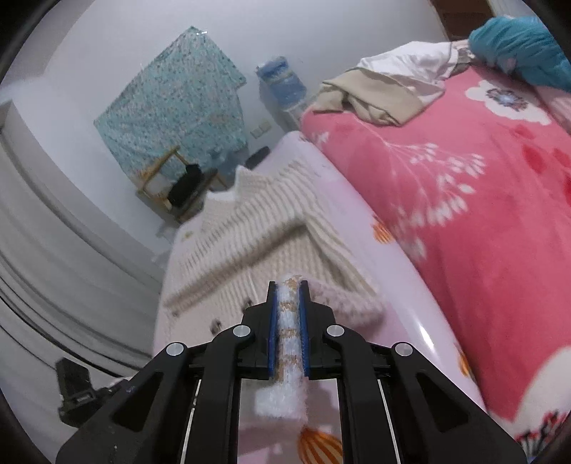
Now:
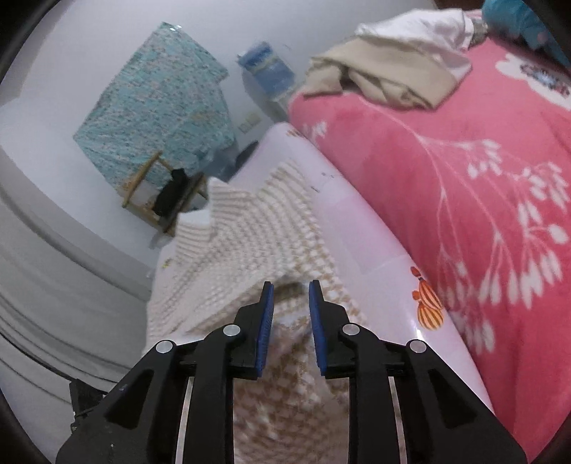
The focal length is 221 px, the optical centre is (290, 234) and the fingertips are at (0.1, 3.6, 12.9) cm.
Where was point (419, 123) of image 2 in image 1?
[388, 134]
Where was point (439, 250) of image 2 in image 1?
[388, 203]
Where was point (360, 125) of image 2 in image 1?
[351, 135]
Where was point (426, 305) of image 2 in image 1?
[379, 233]
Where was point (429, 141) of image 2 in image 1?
[391, 145]
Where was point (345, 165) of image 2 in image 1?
[338, 161]
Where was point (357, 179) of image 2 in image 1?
[345, 169]
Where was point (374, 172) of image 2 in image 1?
[355, 164]
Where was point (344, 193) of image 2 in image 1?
[336, 177]
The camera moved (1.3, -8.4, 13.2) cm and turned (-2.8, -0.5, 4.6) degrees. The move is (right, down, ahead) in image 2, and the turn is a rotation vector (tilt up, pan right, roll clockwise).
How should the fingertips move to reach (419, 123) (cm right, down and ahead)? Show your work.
In image 1: (388, 134)
Lens distortion: too large to triangulate
Depth ~ 21.1 cm
Right of the camera ~ 15.9 cm
Down from the camera ~ -13.7 cm
From the fingertips = (right, down, depth) - fingertips = (15.9, -13.7, 21.1) - (0.1, 3.6, 12.9) = (15.8, -17.3, 8.2) cm
Between the fingers? no
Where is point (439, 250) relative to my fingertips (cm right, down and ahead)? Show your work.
In image 1: (388, 203)
Lens distortion: too large to triangulate
Depth ~ 16.1 cm
Right of the camera ~ 13.1 cm
Down from the camera ~ 1.4 cm
From the fingertips = (right, down, depth) - fingertips = (13.1, 1.4, 16.1) - (0.1, 3.6, 12.9) = (13.0, -2.2, 3.2) cm
Between the fingers? no
